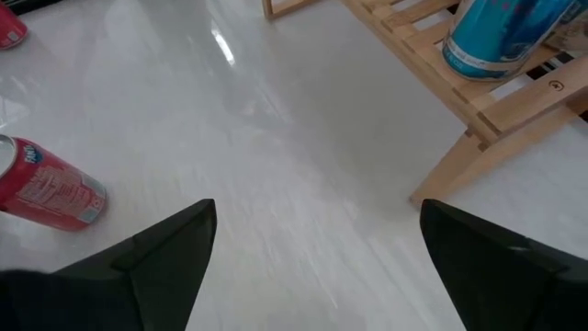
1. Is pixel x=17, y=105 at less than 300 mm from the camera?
no
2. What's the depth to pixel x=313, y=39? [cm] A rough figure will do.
Roughly 47 cm.
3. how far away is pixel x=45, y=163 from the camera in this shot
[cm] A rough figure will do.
Estimated at 28 cm.
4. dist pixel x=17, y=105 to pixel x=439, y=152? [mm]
Straight line: 607 mm.
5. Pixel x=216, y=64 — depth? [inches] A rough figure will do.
Its depth is about 18 in.
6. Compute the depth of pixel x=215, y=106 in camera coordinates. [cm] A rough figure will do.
It's 42 cm away.
